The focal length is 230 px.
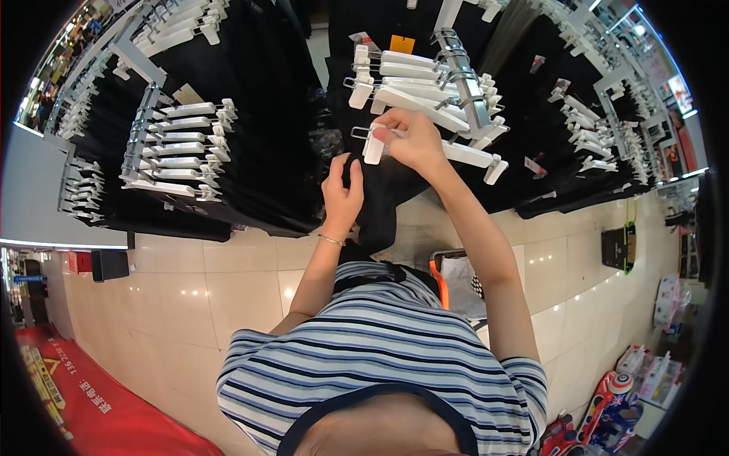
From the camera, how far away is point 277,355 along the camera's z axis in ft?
0.663

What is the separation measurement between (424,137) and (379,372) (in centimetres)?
26.0

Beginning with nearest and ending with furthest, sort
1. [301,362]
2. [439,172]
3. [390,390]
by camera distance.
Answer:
1. [390,390]
2. [301,362]
3. [439,172]

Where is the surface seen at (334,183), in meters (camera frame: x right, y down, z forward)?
(-0.036, -0.066, 0.335)

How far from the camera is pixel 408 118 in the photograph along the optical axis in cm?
26.2

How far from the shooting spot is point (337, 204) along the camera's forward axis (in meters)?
0.346

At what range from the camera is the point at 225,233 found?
1.398 metres

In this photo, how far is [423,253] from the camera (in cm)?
151.9

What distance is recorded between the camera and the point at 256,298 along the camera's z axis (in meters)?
1.474

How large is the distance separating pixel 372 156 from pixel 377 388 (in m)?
0.294

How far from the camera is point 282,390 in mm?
169

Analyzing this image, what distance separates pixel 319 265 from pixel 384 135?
0.752 feet

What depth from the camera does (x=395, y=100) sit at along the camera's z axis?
33.2 cm

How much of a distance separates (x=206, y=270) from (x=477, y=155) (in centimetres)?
182.8

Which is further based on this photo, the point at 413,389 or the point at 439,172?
the point at 439,172

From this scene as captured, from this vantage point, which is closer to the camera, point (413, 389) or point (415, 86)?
point (413, 389)

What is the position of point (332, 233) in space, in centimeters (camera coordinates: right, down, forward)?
(-4.3, 0.8, 37.6)

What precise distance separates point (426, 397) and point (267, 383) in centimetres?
14.9

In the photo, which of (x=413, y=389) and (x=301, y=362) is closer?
(x=413, y=389)

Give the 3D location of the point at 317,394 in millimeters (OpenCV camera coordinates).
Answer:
(-36, 145, 164)

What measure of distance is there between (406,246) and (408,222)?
0.166m

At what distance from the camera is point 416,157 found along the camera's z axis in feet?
0.852

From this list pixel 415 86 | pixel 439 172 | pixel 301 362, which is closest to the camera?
pixel 301 362
